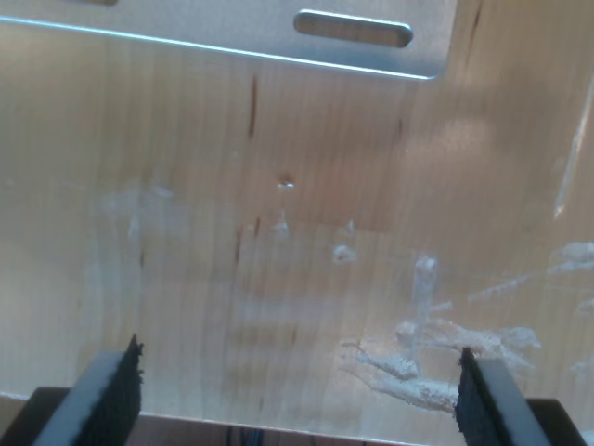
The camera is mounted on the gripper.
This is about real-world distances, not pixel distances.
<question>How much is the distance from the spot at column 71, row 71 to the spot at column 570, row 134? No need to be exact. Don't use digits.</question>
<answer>One hundred thirty-eight millimetres.</answer>
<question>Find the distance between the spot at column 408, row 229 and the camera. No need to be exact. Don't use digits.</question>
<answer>One hundred sixty-four millimetres.</answer>
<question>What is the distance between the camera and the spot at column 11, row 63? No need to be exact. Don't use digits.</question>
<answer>One hundred fifty-two millimetres.</answer>
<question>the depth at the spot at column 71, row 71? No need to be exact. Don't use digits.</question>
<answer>One hundred fifty-two millimetres.</answer>
